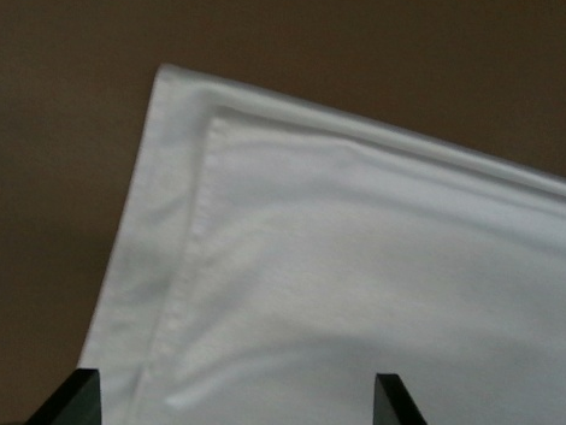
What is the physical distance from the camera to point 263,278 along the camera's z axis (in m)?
0.29

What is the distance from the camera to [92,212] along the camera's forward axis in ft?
0.95

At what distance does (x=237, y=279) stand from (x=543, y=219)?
0.19 metres

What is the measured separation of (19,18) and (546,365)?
0.39 metres

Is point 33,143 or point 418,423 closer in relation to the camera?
point 418,423

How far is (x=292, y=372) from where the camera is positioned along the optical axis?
0.29 metres

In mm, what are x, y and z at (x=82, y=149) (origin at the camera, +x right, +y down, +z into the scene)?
(-126, -39, 289)

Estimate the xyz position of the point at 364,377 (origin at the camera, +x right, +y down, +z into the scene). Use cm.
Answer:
(5.1, 10.3, 29.2)

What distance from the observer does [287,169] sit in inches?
11.30

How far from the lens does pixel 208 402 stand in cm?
29.3

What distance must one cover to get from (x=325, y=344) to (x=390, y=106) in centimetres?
15.3

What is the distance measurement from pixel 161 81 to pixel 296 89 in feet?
0.27

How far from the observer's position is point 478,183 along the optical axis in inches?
11.24

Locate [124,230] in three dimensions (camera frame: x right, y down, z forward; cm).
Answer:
(-9.9, 1.1, 29.0)

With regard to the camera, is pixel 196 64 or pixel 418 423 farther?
pixel 196 64

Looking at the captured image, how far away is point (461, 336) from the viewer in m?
0.29

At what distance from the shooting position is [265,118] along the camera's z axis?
0.937 ft

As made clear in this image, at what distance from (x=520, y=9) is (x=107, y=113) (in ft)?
0.86

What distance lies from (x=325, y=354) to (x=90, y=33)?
0.817ft

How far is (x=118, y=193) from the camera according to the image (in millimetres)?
290

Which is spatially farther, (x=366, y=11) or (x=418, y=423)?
(x=366, y=11)
